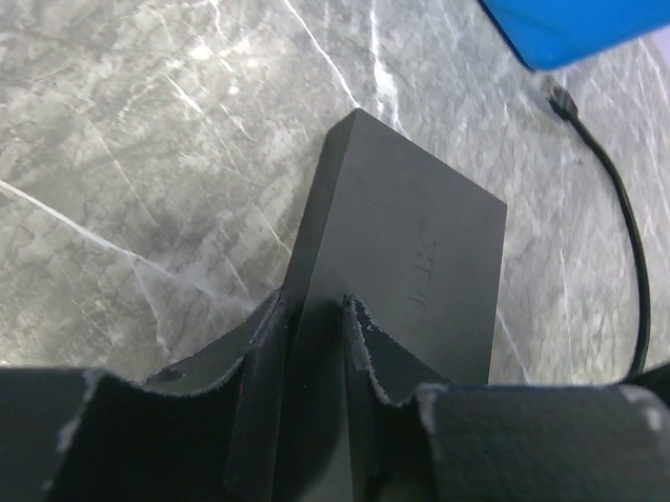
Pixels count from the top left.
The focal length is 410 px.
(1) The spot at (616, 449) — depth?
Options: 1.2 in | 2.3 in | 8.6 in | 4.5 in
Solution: 1.2 in
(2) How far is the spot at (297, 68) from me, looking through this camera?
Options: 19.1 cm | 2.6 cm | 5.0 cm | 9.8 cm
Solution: 19.1 cm
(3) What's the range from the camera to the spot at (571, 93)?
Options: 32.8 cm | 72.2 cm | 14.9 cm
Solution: 32.8 cm
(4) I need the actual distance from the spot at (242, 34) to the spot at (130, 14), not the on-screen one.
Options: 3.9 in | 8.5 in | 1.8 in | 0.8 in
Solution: 1.8 in
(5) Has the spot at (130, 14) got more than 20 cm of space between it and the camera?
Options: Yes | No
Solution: No
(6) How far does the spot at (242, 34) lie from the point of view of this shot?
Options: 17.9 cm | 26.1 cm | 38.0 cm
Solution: 17.9 cm
